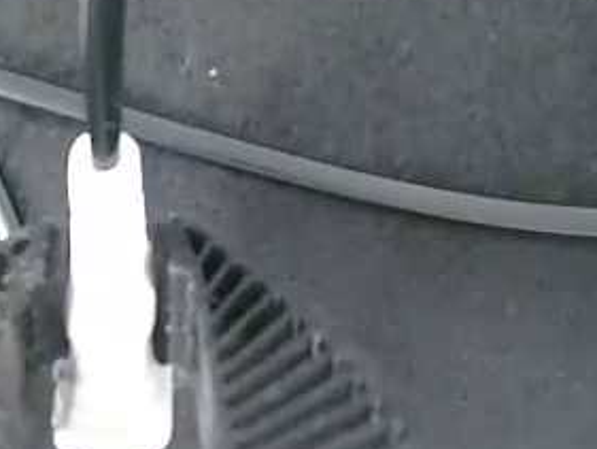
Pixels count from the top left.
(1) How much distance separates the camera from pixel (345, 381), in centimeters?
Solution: About 10.0cm
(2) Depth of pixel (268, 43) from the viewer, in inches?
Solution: About 6.5in
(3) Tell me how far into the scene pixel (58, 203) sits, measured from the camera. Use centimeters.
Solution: About 16.5cm
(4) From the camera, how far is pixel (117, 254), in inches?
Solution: About 4.8in
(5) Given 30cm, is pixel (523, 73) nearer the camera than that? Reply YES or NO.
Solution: YES
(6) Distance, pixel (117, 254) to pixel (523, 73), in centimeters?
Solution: About 8.3cm
